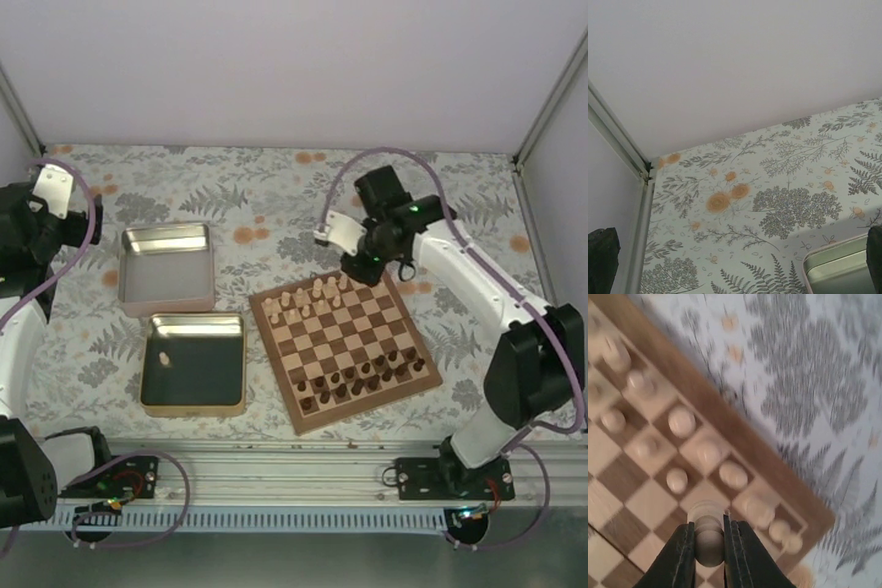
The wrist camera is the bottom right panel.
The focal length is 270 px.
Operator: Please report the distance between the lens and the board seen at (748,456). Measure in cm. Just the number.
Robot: 22.3
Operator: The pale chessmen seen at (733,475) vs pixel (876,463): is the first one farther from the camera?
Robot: Nope
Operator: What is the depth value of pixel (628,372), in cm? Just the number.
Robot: 19.7
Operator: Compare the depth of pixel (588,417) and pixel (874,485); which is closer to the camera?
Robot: pixel (588,417)
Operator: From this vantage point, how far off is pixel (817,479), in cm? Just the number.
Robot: 26.5
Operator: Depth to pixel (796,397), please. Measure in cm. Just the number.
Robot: 25.6
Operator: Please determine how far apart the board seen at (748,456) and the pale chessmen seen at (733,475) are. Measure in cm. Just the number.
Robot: 2.2
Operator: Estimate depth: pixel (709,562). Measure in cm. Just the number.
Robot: 6.4
